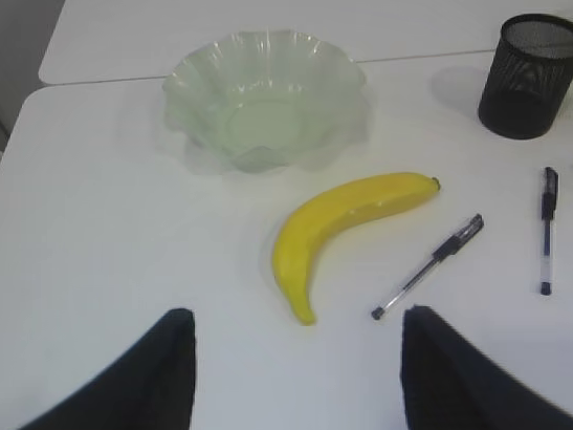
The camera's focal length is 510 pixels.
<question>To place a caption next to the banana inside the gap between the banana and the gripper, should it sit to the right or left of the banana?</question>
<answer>Left</answer>
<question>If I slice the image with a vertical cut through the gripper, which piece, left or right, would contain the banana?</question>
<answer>Right</answer>
